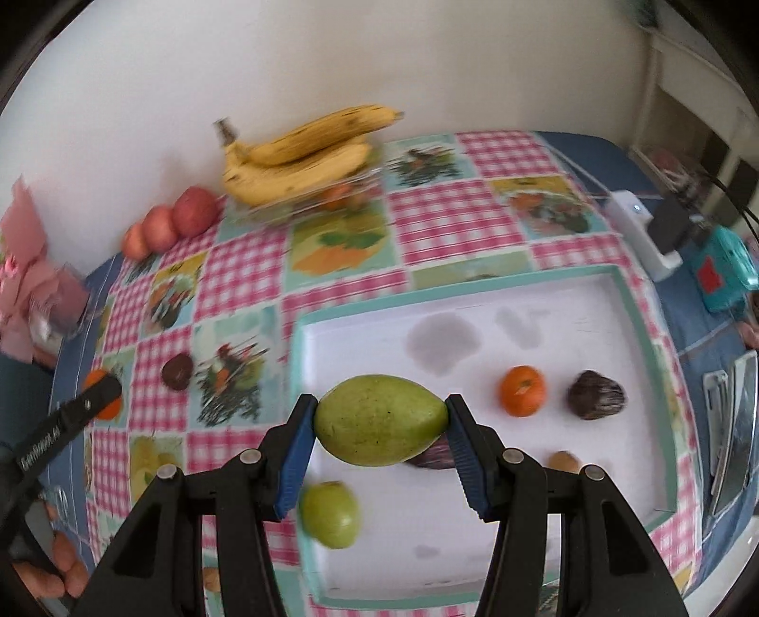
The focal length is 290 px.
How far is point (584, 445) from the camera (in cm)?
15.7
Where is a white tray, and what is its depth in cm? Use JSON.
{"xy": [422, 549], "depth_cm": 15.2}
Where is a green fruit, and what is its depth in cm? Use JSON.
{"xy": [373, 420], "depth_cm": 9.4}
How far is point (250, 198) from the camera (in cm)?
25.1
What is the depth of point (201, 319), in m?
0.270
